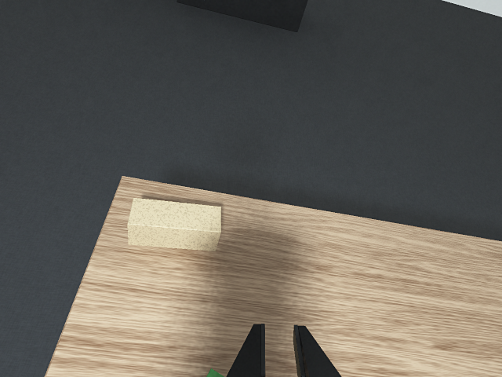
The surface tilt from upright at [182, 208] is 90°.
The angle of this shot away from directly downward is 44°.
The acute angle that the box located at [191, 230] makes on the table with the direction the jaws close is 5°.
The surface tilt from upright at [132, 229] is 0°.
